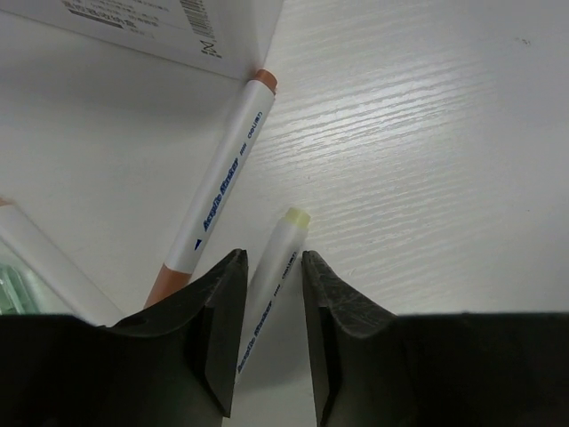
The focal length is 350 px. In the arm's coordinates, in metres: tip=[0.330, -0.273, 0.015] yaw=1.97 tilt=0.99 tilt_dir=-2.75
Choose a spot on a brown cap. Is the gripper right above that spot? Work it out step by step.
Brown cap: pixel (168, 283)
Spot straight below the gripper: (273, 256)
Gap right in the picture: about -0.043 m
Gap up in the picture: about -0.010 m
Picture right, in the arm's axes = (cos(yaw), sin(yaw)) = (cos(1.97), sin(1.97)) = (-0.389, 0.921)
Picture up, in the arm's axes = (-sin(yaw), cos(yaw)) = (-0.921, -0.389)
Move = gap right * picture right + gap up * picture up = -0.043 * (-0.389, 0.921) + (-0.010) * (-0.921, -0.389) = (0.026, -0.036) m
Target = tip + move = (0.330, -0.273) + (0.026, -0.036) = (0.356, -0.309) m
Distance to move = sqrt(0.026^2 + (-0.036)^2) = 0.044 m
Lined up (within 0.02 m)? 0.044 >= 0.02, so no
